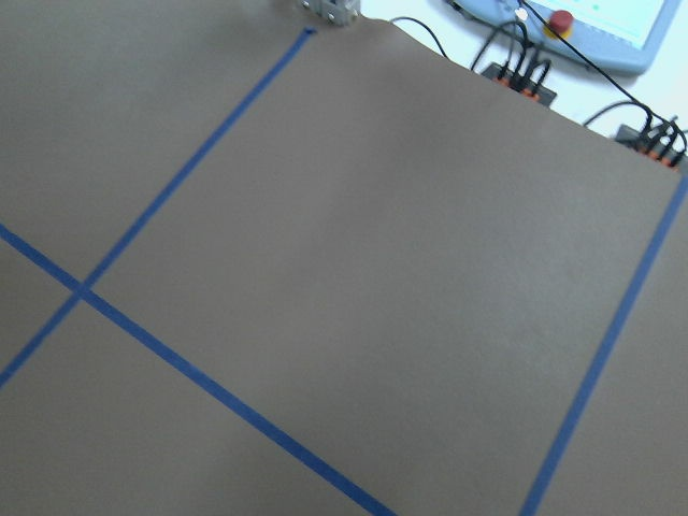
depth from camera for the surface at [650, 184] Roughly 46.7 centimetres.
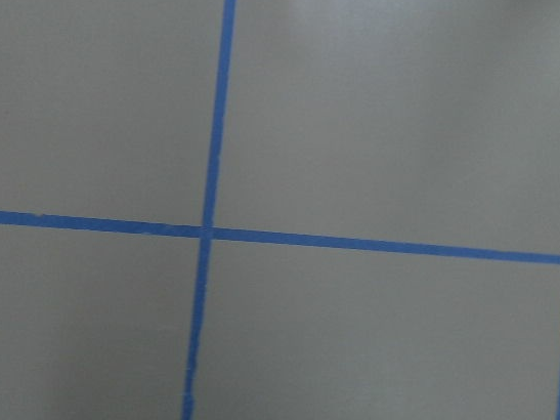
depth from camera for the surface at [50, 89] Roughly 37.5 centimetres.
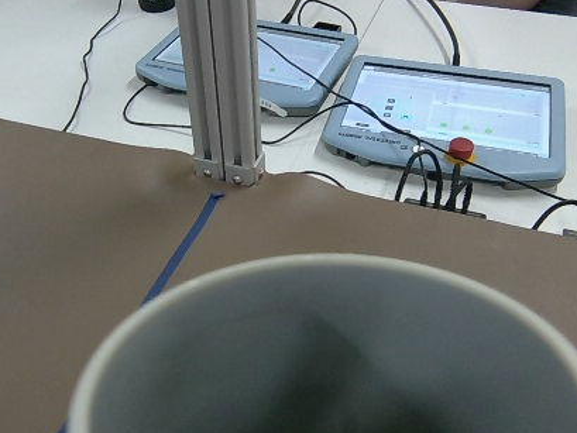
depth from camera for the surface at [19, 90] Roughly 99.6 centimetres.
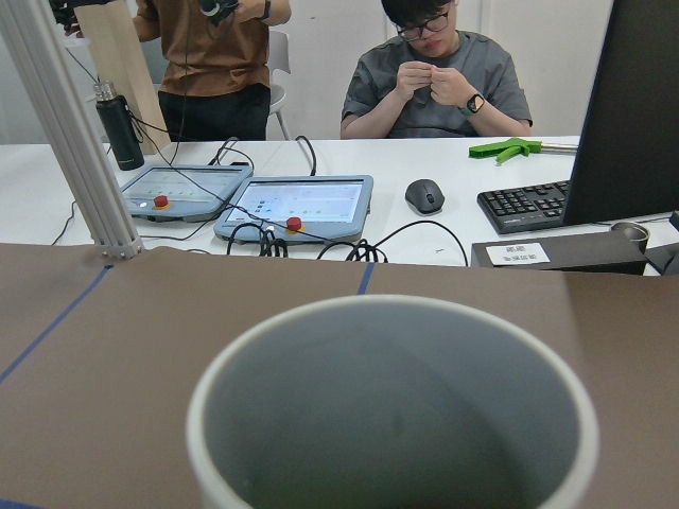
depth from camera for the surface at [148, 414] Roughly 51.6 centimetres.
